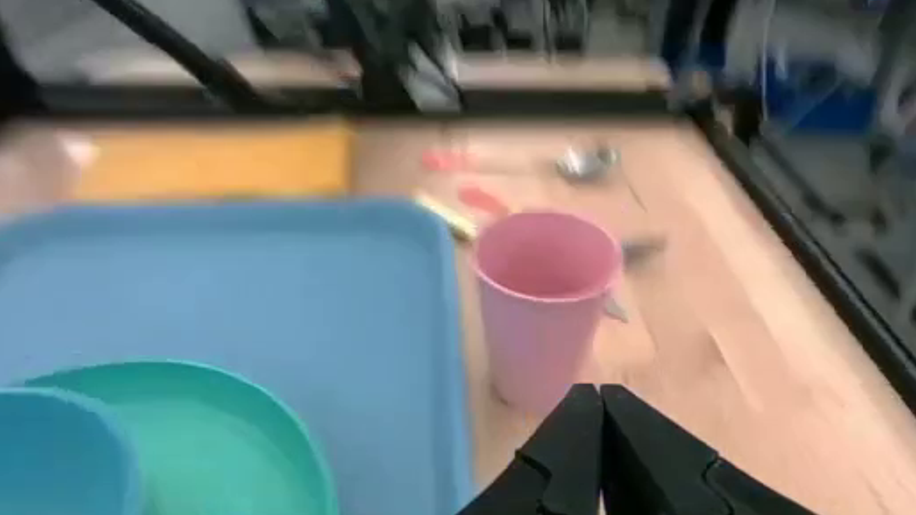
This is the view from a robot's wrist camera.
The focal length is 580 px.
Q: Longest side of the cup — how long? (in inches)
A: 4.5 inches
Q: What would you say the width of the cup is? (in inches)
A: 2.7 inches
